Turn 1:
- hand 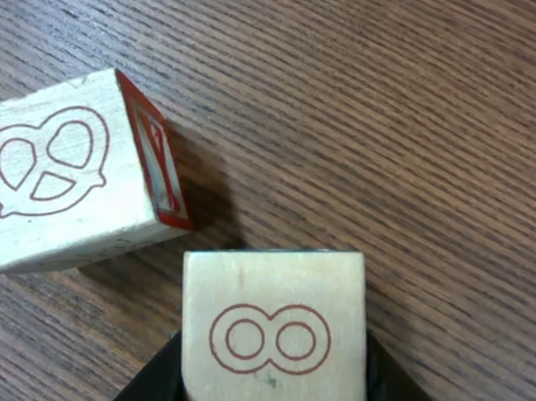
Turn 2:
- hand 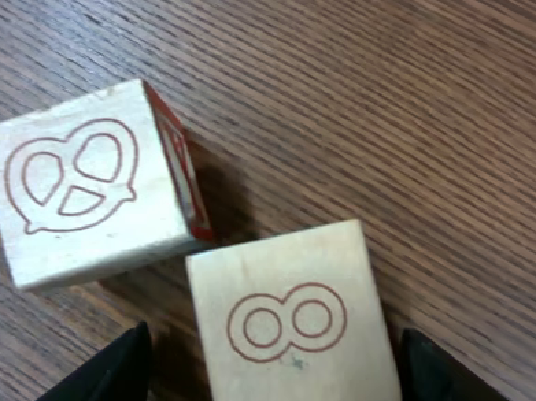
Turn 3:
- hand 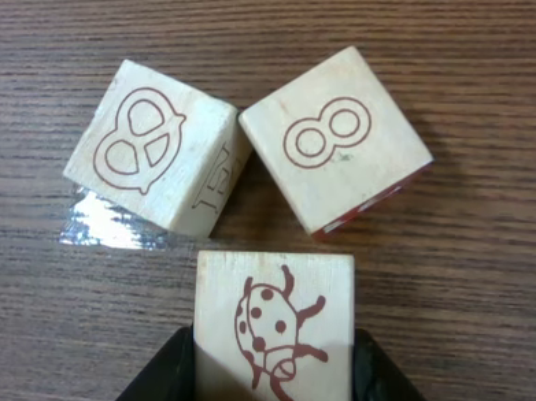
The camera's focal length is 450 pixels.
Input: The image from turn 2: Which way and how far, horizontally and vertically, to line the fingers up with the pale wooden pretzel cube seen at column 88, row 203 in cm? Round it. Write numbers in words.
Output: three centimetres left, four centimetres up
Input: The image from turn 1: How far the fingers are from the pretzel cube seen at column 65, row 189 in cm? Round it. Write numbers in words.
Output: five centimetres
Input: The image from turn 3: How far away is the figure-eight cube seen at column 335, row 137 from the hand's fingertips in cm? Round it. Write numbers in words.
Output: five centimetres
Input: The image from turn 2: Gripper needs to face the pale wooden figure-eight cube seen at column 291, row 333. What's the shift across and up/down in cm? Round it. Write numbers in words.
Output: zero centimetres right, two centimetres up
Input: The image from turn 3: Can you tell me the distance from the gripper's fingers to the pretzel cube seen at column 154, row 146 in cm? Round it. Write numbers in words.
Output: five centimetres
